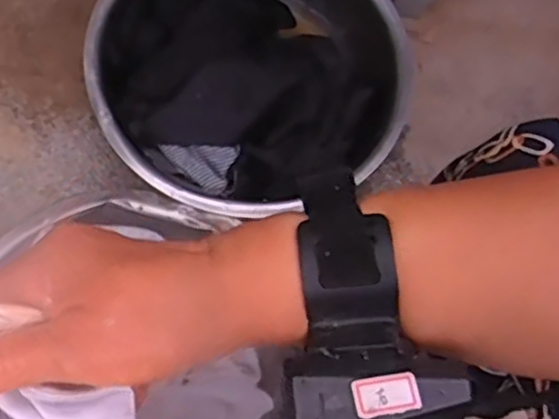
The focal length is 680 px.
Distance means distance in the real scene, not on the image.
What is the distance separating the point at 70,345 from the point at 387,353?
11.7cm

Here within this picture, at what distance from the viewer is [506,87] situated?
855 mm

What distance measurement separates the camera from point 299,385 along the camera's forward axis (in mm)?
252

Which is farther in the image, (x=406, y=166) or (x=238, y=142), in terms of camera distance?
(x=406, y=166)

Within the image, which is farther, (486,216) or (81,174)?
(81,174)

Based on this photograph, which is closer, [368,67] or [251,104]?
[251,104]

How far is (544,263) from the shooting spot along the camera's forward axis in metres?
0.253

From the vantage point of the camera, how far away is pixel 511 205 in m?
0.267

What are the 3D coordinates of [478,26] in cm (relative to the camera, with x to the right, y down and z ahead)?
(24.8, -22.9, 86.2)

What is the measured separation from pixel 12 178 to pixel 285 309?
0.577 metres

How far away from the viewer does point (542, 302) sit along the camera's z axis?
0.256m

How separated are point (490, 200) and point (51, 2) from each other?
0.701 metres

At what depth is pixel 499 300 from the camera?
0.261 metres

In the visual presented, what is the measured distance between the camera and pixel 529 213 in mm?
263

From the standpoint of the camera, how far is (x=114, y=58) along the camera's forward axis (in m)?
0.729

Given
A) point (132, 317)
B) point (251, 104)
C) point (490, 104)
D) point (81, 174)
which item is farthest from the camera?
point (490, 104)

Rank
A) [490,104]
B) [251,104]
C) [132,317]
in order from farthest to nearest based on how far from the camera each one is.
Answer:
[490,104] → [251,104] → [132,317]

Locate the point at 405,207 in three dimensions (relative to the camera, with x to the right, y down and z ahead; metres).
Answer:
(0.050, -0.001, 0.274)

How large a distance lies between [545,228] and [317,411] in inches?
4.17

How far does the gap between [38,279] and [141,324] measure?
0.047 metres

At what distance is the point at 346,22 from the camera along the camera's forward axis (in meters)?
0.797

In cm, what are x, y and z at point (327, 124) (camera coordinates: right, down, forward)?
(4.8, -8.6, 68.5)

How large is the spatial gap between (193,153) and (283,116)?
97 mm
